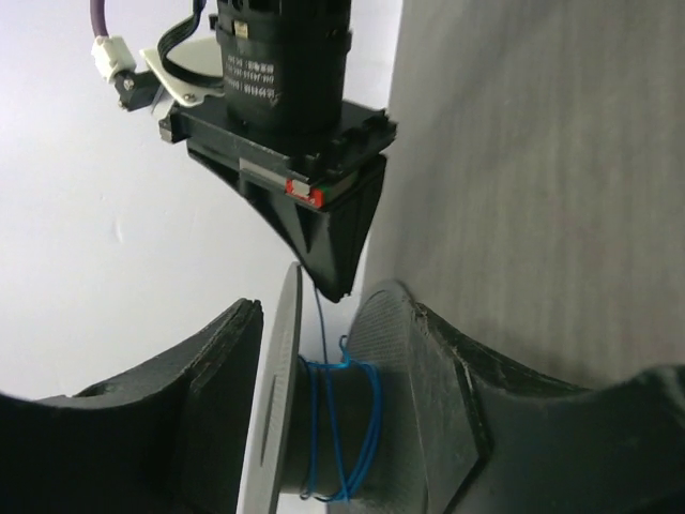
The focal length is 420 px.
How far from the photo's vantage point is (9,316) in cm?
33.8

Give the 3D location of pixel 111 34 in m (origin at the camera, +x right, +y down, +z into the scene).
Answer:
(-0.219, -0.212, 0.392)

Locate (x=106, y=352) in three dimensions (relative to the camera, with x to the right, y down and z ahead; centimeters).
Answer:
(-19.8, 7.8, 34.9)

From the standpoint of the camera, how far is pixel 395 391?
231 millimetres

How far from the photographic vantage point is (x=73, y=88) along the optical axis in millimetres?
377

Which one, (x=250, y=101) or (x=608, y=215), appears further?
(x=250, y=101)

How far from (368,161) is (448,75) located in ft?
0.279

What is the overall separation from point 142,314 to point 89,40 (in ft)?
0.854

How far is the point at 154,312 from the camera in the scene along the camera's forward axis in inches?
14.25

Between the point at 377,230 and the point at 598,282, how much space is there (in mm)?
230

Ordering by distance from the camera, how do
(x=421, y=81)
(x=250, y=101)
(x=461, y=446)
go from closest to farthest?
(x=461, y=446) → (x=250, y=101) → (x=421, y=81)

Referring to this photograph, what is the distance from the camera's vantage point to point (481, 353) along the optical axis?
95 mm

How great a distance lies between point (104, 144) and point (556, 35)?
370 millimetres

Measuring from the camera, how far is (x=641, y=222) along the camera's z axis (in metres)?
0.099

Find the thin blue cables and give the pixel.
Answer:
[343, 428]

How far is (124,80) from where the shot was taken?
0.733 ft

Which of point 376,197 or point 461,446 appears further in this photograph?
point 376,197

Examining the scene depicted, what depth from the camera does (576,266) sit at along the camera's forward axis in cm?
11.7
